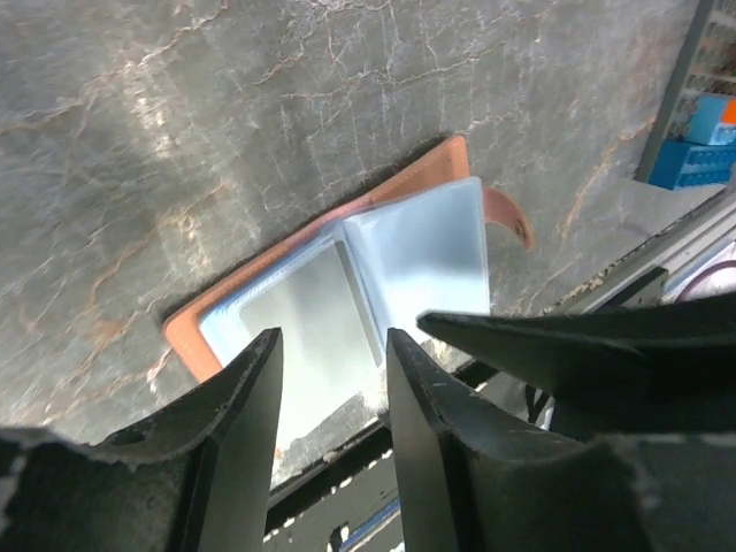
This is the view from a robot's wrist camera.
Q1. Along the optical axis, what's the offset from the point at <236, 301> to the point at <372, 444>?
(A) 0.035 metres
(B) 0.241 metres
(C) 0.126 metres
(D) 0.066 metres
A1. C

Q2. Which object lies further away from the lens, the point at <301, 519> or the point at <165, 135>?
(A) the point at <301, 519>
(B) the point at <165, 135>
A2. A

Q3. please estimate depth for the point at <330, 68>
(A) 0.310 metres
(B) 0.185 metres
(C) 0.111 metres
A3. B

